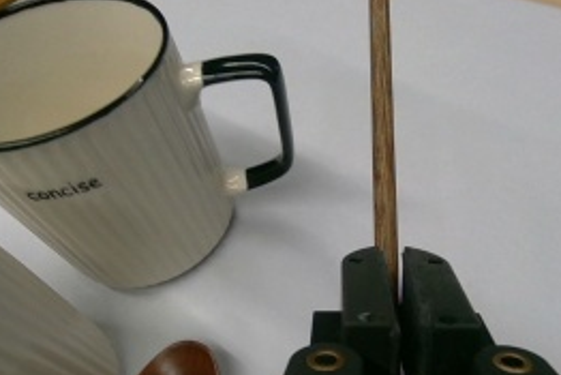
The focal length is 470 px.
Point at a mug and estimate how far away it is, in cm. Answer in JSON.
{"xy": [63, 133], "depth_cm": 14.0}
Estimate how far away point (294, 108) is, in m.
0.28
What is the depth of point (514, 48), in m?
0.30
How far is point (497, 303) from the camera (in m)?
0.20
